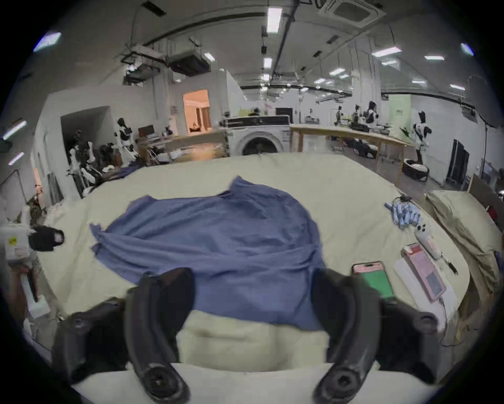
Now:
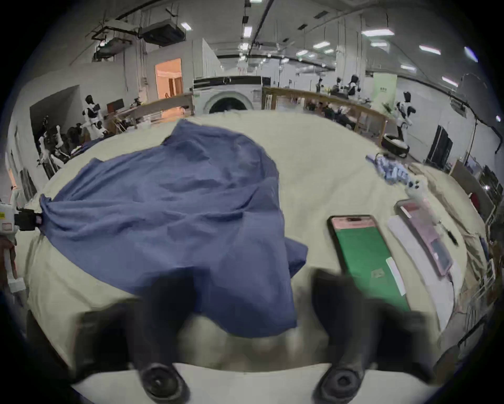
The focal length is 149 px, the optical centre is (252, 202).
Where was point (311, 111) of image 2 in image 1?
[334, 142]
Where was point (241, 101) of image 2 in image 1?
[272, 140]
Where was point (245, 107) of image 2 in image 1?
[275, 146]
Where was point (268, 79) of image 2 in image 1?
[290, 109]
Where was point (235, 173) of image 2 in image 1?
[291, 234]
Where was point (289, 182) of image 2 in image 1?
[327, 239]
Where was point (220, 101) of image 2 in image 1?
[252, 140]
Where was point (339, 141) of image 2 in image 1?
[363, 190]
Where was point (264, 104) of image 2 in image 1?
[292, 143]
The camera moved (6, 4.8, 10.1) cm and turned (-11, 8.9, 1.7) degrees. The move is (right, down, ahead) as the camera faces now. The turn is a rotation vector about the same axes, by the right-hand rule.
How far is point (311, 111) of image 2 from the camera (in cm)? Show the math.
Same point in image 1: (334, 142)
Lens distortion: too large to triangulate
Depth ~ 496.1 cm
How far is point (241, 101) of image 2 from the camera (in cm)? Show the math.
Same point in image 1: (272, 140)
Lens distortion: too large to triangulate
Depth ~ 109.6 cm
